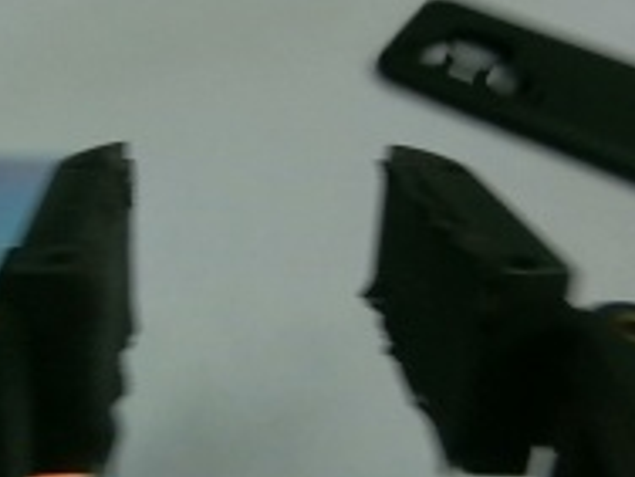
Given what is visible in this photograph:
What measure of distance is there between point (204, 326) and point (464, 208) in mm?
128

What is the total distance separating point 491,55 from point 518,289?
0.859 ft

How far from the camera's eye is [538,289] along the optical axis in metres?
0.079

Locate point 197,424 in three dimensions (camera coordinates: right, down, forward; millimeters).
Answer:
(-31, 47, 186)

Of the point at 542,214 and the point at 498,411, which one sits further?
the point at 542,214

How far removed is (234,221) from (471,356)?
6.31 inches

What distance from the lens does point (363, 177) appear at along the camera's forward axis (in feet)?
0.866

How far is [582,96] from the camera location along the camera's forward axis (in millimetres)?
310

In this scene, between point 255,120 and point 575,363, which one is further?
point 255,120

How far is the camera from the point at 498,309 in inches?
3.12

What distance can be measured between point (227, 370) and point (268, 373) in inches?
0.43

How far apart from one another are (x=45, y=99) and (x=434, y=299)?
21.1 cm

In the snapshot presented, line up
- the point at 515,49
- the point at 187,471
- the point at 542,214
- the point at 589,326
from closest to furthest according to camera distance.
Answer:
the point at 589,326, the point at 187,471, the point at 542,214, the point at 515,49

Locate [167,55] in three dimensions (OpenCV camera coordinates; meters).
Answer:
(-0.061, -0.075, 0.292)

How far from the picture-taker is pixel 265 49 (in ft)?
1.014

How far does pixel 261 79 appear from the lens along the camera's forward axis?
0.293m

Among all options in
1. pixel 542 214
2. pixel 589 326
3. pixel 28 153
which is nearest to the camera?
pixel 589 326

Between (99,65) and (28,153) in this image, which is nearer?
(28,153)

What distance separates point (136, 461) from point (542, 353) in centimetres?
12.2

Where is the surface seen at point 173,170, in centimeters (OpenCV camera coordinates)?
(-4.9, -2.3, 24.7)

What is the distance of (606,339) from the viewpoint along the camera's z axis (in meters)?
0.075

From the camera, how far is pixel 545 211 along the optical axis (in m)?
0.272

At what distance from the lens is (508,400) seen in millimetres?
85
